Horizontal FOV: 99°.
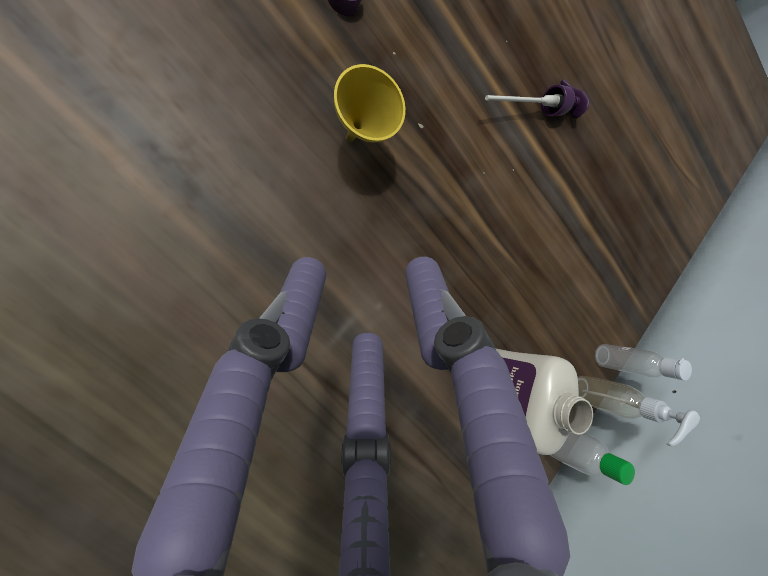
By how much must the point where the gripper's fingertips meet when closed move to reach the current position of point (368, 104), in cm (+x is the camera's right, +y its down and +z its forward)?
(-0.6, -16.4, 14.5)

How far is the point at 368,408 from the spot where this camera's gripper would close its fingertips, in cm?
3.5

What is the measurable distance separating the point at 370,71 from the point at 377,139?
0.054 m

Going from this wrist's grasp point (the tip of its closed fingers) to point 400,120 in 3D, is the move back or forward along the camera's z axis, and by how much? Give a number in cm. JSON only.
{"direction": "forward", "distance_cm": 13.3}

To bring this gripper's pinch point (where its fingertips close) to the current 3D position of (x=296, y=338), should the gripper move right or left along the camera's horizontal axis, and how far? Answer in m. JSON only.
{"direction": "left", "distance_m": 0.017}

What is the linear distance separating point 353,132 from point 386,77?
55 mm

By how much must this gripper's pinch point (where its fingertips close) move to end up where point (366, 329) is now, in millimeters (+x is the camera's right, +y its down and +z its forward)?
(-10, 29, 182)

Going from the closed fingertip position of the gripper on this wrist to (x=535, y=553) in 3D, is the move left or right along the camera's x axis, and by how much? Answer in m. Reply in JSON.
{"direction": "right", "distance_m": 0.030}

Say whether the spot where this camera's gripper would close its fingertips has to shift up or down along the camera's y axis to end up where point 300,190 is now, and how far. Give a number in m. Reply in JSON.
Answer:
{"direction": "up", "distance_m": 0.097}

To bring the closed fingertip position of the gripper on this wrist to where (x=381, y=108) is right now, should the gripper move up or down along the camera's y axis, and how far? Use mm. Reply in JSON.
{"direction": "up", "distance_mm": 159}

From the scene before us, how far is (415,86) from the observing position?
1.093 feet

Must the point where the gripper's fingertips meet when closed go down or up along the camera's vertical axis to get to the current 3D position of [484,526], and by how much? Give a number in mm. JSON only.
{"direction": "down", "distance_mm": 29}

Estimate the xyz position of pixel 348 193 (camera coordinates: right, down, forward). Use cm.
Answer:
(-3.3, -8.8, 30.7)

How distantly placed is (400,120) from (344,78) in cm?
5.2

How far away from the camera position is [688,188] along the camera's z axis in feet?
1.626

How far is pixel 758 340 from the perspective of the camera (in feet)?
1.212

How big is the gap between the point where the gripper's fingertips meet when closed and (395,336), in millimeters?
197

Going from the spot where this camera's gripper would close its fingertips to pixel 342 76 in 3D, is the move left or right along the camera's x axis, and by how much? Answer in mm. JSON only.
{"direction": "left", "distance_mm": 24}

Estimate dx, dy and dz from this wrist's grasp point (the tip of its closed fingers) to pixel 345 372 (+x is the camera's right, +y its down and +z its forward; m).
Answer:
(-0.029, 0.067, 0.174)

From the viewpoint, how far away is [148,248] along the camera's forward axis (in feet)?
0.821
